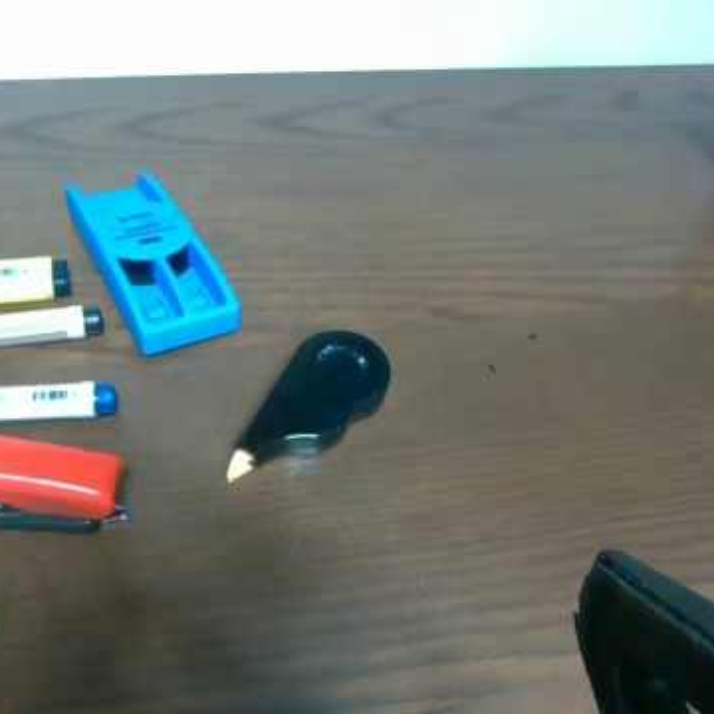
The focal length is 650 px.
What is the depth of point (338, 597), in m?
0.236
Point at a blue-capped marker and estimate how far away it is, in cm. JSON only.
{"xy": [86, 399], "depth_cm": 28.0}
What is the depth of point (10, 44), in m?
0.529
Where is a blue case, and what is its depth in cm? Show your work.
Location: (157, 264)
Opposite edges: (107, 281), (197, 235)
Span in pixels = √((197 - 107)² + (281 - 235)²) = 101 px
Actual span ≈ 5.4 cm
Distance = focal length · actual span / span in pixels = 650 · 5.4 / 101 = 34.8 cm
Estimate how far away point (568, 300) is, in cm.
37.2
